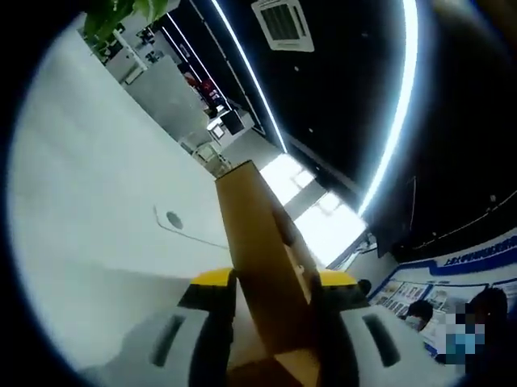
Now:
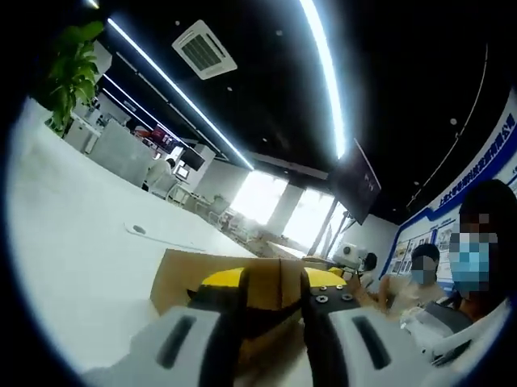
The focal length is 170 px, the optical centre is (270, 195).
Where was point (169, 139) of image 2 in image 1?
[216, 95]
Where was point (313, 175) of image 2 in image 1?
[342, 181]
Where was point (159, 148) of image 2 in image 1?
[203, 101]
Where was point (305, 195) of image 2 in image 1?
[325, 197]
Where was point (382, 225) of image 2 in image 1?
[384, 256]
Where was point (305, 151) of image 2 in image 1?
[343, 156]
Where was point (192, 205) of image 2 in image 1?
[215, 167]
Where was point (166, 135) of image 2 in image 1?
[214, 90]
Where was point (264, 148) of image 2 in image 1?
[306, 137]
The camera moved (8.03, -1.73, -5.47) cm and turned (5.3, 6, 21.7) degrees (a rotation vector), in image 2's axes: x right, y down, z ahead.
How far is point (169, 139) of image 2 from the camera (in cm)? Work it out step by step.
Same point in image 1: (216, 95)
Lens distortion: too large to triangulate
Depth by eye ≈ 269.8 cm
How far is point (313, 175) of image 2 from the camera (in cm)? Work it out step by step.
Same point in image 1: (342, 181)
Lens distortion: small
Corrected for the turn = (342, 181) rotated by (-5.3, -6, -21.7) degrees = (315, 175)
Parallax in x = 315 - 313 = 2 px, too small to triangulate
Depth by eye ≈ 434.0 cm
